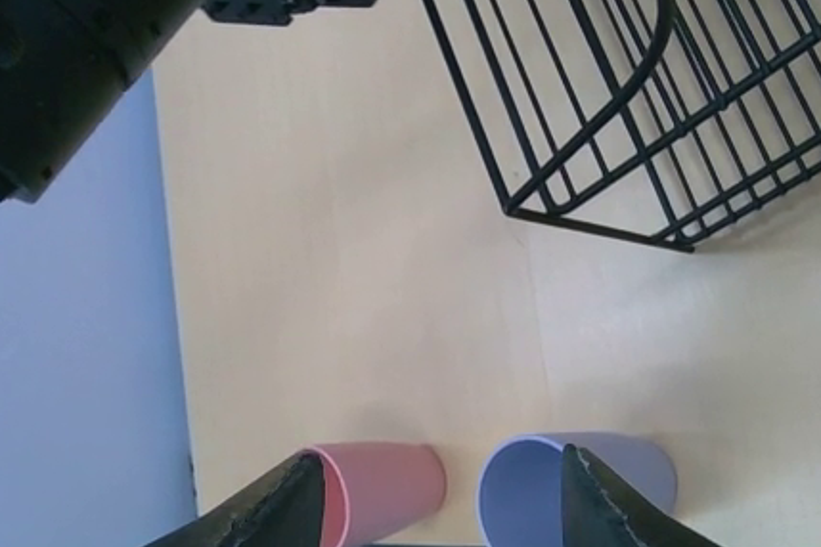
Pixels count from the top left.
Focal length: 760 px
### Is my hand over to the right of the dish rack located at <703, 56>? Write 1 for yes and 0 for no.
0

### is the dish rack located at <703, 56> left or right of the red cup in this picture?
right

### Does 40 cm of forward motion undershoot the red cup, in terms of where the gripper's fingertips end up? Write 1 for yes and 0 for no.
0

